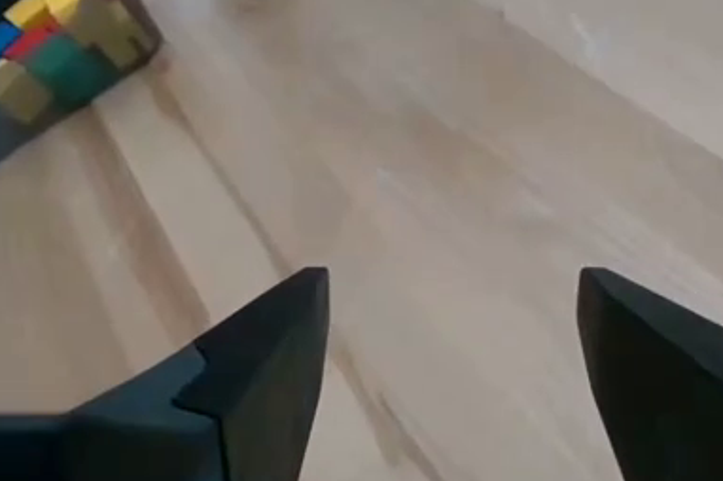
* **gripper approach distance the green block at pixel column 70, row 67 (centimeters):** 32.0
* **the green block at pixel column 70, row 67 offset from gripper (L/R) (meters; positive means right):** -0.230
